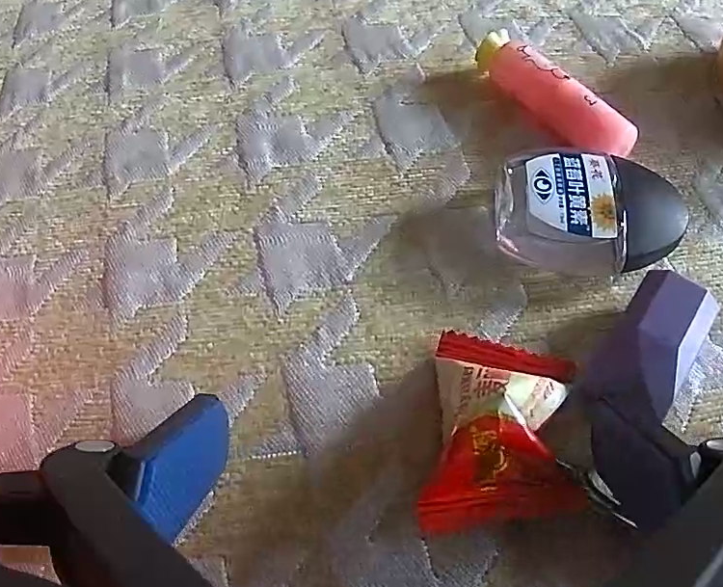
(1) Identify the one closer to the camera: the point at [52, 273] or the point at [91, 533].
(1) the point at [91, 533]
(2) the point at [52, 273]
Solution: 1
(2) how far away is the point at [511, 242] from the camera in this shot
(1) 0.376 meters
(2) 0.087 meters
(3) 0.181 meters
(4) 0.780 meters
Solution: 3
(3) I'd like the distance from the camera to the point at [699, 2].
(1) 0.526 meters
(2) 0.256 meters
Solution: 2
(4) Estimate depth: the point at [634, 368].
(1) 0.301 meters
(2) 0.155 meters
(3) 0.080 meters
Solution: 2
(5) i need the depth for the point at [105, 320]
(1) 0.360 meters
(2) 0.715 meters
(3) 0.091 meters
(4) 0.181 meters
Solution: 4
(6) Camera-to-point at [704, 201] range?
(1) 0.090 meters
(2) 0.197 meters
(3) 0.431 meters
(4) 0.941 meters
Solution: 2
(7) How far is the point at [511, 242] to the point at [91, 533]?
(1) 0.239 meters
(2) 0.074 meters
(3) 0.133 meters
(4) 0.041 meters
Solution: 3
